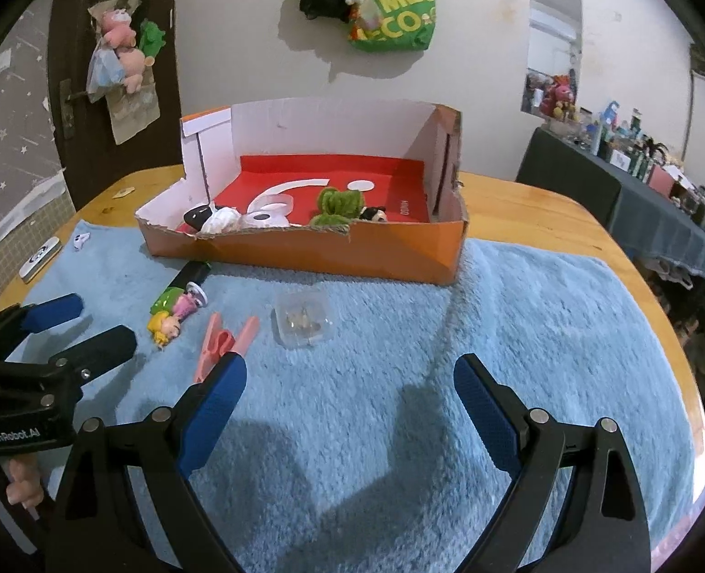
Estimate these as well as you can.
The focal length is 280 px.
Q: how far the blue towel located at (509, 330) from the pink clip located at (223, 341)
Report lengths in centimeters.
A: About 18.2 cm apart.
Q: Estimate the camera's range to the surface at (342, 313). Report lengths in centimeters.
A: I'd estimate 18.1 cm.
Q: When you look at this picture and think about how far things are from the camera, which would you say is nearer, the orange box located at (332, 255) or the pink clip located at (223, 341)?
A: It looks like the pink clip is nearer.
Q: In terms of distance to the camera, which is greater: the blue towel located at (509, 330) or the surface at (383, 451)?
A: The blue towel located at (509, 330) is the farther one.
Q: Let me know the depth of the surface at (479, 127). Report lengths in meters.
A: Roughly 1.026 m from the viewpoint.
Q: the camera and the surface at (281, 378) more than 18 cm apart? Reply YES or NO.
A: NO
